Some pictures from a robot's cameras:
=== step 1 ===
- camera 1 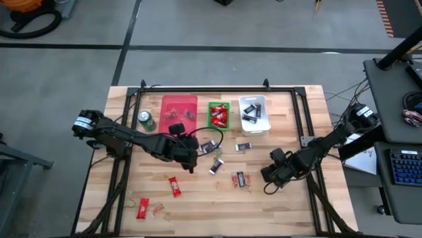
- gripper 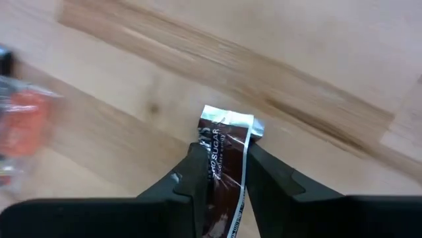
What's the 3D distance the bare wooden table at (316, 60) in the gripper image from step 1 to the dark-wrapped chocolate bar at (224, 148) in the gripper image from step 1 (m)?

0.063

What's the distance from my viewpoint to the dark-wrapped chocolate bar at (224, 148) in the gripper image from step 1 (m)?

0.098

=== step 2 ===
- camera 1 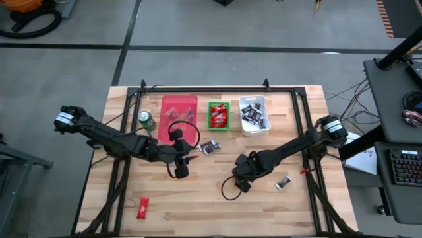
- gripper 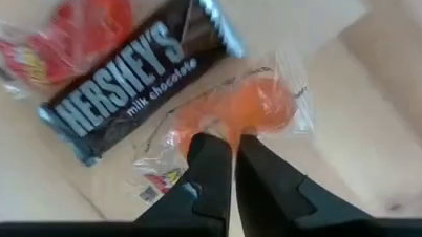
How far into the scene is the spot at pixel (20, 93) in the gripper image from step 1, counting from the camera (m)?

0.135

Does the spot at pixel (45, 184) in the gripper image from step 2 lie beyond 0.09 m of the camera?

yes

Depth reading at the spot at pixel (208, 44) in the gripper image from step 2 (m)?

0.110

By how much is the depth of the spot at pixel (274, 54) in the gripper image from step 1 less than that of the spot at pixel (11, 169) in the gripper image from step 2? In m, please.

0.031

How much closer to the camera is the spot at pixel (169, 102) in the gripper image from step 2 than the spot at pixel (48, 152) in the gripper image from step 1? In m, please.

0.021

